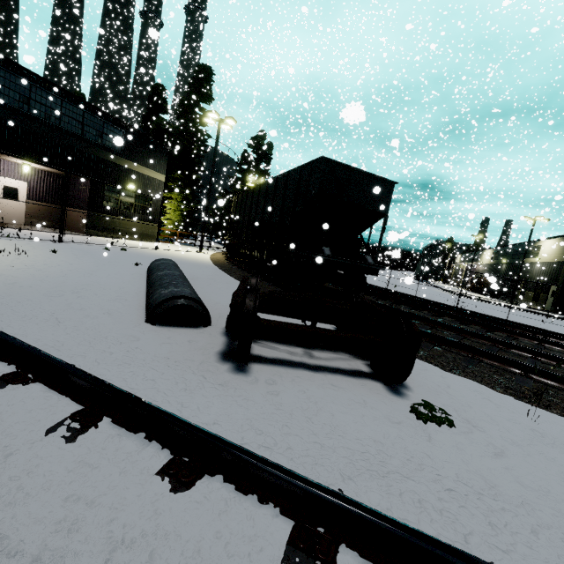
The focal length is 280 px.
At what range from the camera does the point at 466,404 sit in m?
3.72

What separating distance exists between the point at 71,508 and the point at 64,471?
267mm

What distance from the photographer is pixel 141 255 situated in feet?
43.9

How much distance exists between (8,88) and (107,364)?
1844 centimetres

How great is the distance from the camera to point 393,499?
184 centimetres

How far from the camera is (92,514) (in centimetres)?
140

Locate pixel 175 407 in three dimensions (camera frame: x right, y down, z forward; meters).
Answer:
(-0.87, 1.03, 2.32)

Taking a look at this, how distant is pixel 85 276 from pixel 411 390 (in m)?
7.46

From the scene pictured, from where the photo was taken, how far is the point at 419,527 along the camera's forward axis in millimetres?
1651

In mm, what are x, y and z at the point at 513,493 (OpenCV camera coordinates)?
(1849, 1687, 2254)

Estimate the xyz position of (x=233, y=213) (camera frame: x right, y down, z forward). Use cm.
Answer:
(-331, -462, 1906)

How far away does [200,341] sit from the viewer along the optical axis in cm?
418

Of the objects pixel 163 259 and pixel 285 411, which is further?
pixel 163 259

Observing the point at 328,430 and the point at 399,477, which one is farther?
the point at 328,430

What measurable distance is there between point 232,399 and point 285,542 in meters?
1.40

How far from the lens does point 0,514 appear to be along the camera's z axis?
52.7 inches

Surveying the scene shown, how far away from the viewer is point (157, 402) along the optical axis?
2.35 m

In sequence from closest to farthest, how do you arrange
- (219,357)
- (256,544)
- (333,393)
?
(256,544), (333,393), (219,357)

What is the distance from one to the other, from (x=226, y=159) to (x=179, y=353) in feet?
142

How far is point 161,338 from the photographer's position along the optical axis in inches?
158

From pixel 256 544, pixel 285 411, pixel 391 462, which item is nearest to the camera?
pixel 256 544

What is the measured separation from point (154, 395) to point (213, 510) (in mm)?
1202
